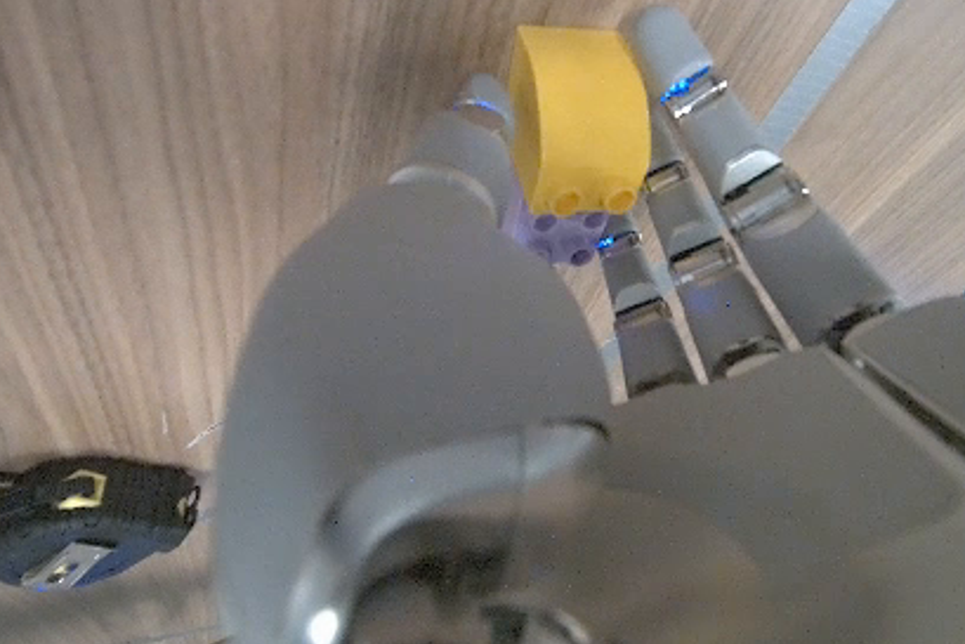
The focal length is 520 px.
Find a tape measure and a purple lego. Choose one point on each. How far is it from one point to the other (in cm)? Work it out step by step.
Tape measure: at (86, 513), depth ≈ 22.6 cm
Purple lego: at (562, 237), depth ≈ 16.7 cm
Difference in the image plane ≈ 22.9 cm
Depth difference = 22.6 − 16.7 = 5.9 cm
Straight-line distance = √(difference in the image plane² + depth difference²) = √(22.9² + 5.9²) = 23.6 cm
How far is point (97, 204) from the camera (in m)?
0.153
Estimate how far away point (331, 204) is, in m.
0.174
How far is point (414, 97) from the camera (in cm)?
15.4
